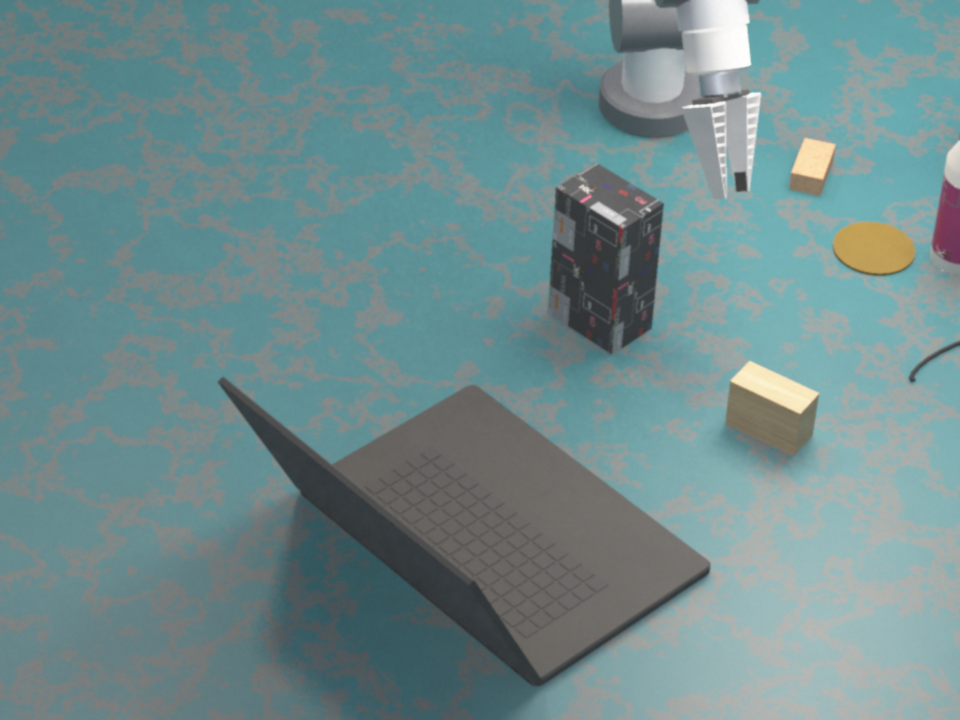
Operator: The coaster seen at (874, 248) is how far from the camera? (Unit: m)
Robot: 3.23
Operator: Distance of the box seen at (604, 257) from the lens? (Unit: m)
Robot: 3.01
Operator: Tell me the distance between the camera and the surface at (727, 663). (Unit: m)
Robot: 2.75
Operator: From where this photo was taken, how far away is the block seen at (771, 408)? (Unit: m)
Robot: 2.95
